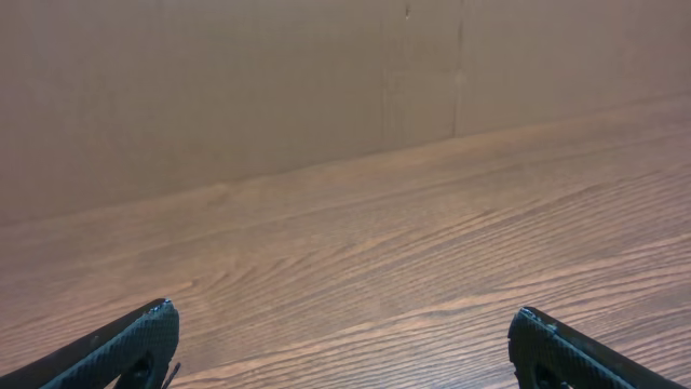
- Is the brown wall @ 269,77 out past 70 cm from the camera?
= no
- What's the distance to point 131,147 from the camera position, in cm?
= 54
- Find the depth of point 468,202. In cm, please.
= 47
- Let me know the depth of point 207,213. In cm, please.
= 51
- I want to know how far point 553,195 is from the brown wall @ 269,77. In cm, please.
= 44
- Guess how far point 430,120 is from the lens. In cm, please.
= 65
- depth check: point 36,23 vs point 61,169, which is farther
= point 61,169
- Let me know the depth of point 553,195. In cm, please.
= 46
